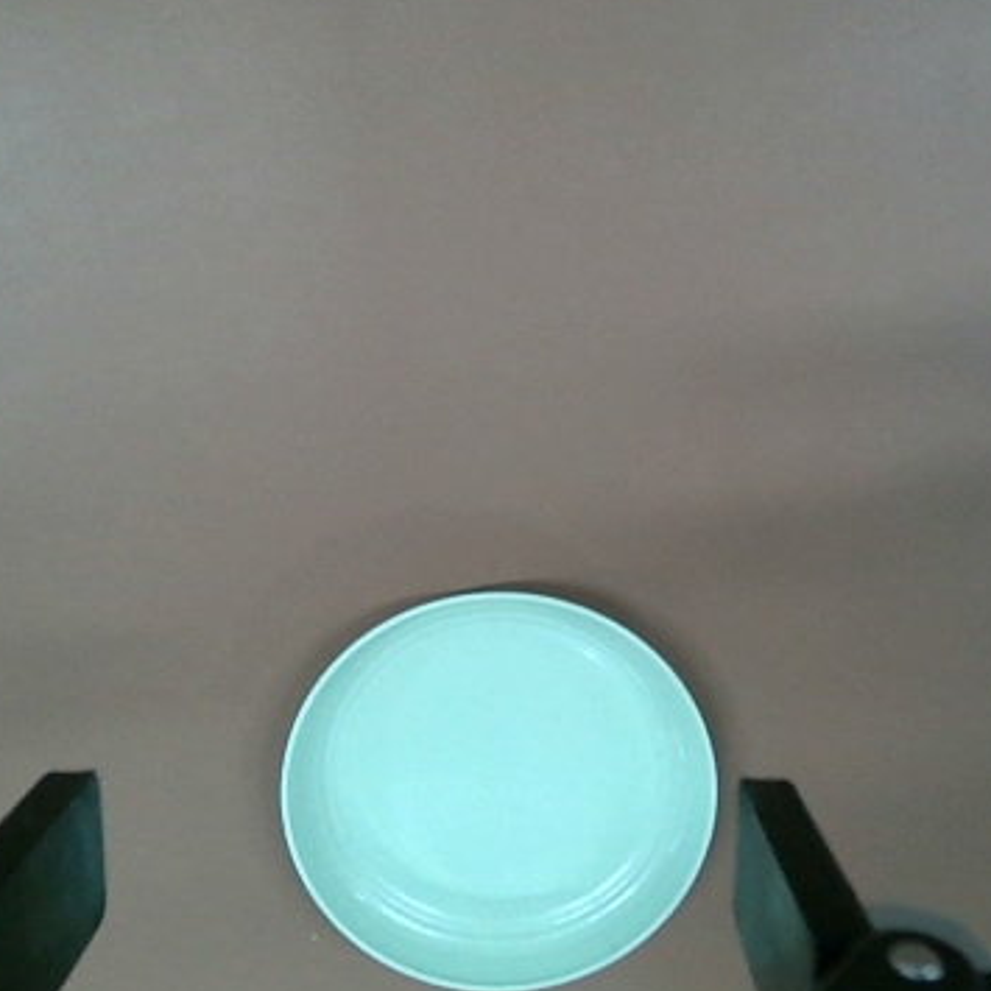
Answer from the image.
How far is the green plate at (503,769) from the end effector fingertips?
Estimated at 36.5 centimeters.
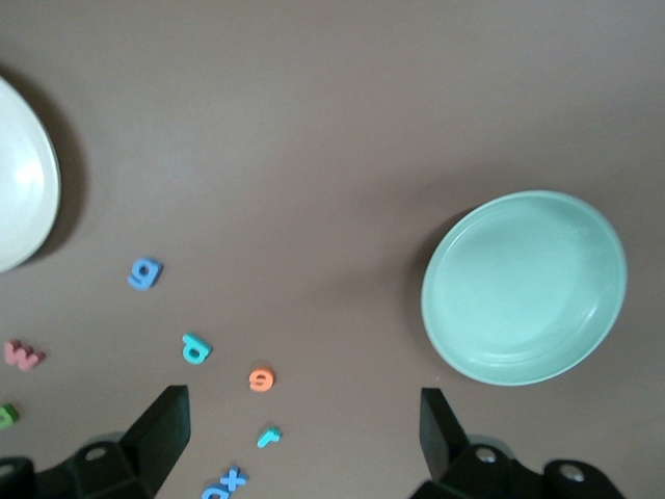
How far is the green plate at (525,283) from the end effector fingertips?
Estimated at 31.9 centimeters.
